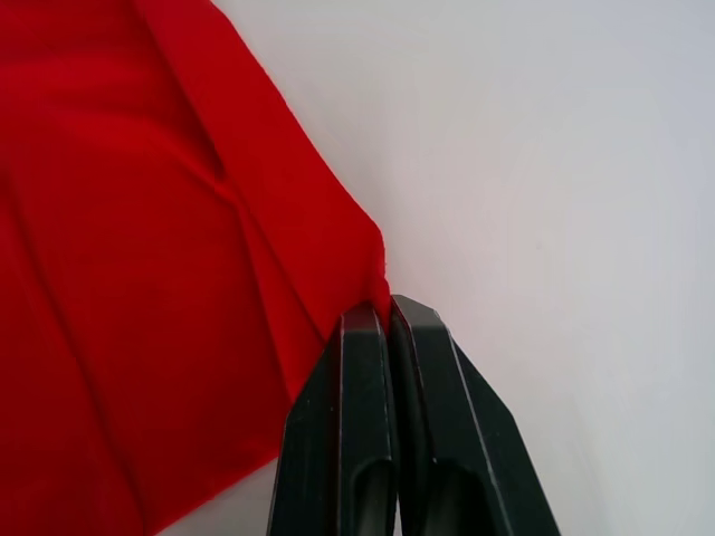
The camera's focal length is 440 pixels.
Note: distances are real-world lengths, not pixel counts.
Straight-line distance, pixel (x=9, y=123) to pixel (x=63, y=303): 0.061 metres.
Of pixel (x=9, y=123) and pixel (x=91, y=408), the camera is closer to pixel (x=91, y=408).
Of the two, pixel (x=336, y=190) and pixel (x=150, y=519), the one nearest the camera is pixel (x=150, y=519).
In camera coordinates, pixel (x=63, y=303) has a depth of 0.118 metres.
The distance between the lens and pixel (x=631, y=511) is 0.092 metres.
